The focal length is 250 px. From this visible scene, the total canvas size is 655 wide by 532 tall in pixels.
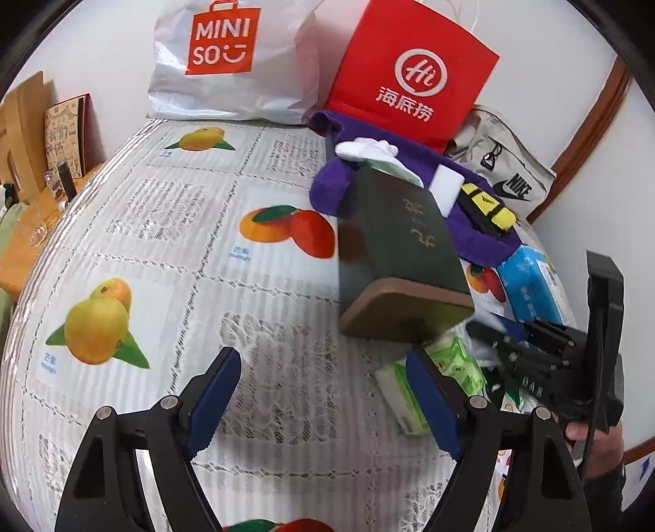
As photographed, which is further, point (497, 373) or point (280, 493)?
point (497, 373)

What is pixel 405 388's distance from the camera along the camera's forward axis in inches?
5.57

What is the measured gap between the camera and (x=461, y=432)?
0.060 metres

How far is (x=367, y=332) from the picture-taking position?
6.47 inches

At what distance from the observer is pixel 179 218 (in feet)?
0.577

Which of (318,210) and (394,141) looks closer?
(318,210)

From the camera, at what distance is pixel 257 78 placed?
216 mm

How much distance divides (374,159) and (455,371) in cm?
19.6

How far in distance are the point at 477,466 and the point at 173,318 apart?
16.5 centimetres

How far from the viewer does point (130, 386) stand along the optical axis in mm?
106

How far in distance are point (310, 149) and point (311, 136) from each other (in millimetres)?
46

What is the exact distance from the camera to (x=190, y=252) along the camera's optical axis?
164 mm

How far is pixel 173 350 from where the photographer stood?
0.417ft

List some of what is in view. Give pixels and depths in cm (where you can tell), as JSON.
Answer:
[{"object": "Miniso bag", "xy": [229, 61]}, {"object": "green tissue pack", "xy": [450, 364], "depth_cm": 15.1}, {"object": "red paper bag", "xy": [413, 78], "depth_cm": 26.6}, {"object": "dark green box", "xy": [401, 246], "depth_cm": 14.4}]

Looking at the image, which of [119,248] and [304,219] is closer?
[119,248]

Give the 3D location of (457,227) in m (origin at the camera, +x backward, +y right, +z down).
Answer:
(-0.238, 0.143, -0.060)

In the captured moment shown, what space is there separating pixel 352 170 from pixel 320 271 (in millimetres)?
106

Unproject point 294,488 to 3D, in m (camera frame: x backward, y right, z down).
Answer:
(-0.107, -0.017, 0.115)
